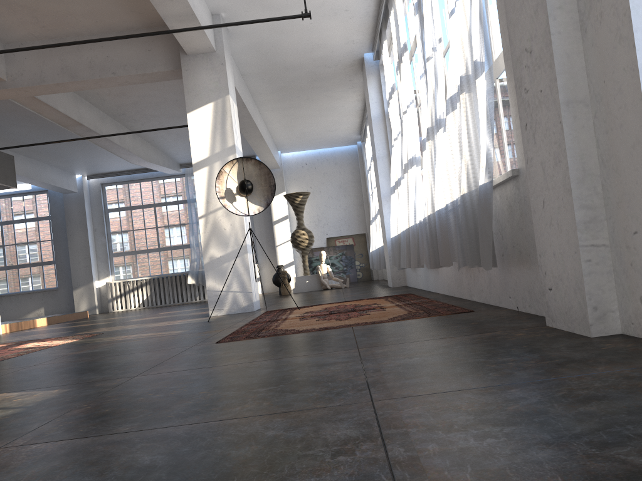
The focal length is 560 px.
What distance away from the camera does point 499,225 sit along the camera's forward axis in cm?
374

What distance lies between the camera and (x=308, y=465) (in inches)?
45.6

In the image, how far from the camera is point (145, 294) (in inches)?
620

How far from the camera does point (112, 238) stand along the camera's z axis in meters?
16.1

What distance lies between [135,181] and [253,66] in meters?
8.30

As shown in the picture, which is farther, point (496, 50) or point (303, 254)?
point (303, 254)

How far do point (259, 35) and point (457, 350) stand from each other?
7.05 metres

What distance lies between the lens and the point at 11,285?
52.5ft

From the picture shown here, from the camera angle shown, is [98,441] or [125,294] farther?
[125,294]

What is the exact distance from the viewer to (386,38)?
26.4 feet

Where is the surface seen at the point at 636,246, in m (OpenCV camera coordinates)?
(1.09, -0.02, 2.08)

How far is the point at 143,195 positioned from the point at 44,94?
335 inches

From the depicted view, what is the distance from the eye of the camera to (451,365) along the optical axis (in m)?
2.04

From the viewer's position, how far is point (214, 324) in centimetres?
566

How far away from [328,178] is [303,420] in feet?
49.2

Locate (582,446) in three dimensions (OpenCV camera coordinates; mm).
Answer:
(460, 377, 1075)

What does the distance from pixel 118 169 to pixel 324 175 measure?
5797 millimetres

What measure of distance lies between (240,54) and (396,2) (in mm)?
3070

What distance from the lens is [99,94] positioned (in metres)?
9.75

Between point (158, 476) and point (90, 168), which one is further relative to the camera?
point (90, 168)

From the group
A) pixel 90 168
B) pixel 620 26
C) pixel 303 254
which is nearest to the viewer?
pixel 620 26

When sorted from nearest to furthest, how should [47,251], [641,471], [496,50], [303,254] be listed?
1. [641,471]
2. [496,50]
3. [303,254]
4. [47,251]

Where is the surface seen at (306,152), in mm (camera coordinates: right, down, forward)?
(-1129, -2941, 16292)
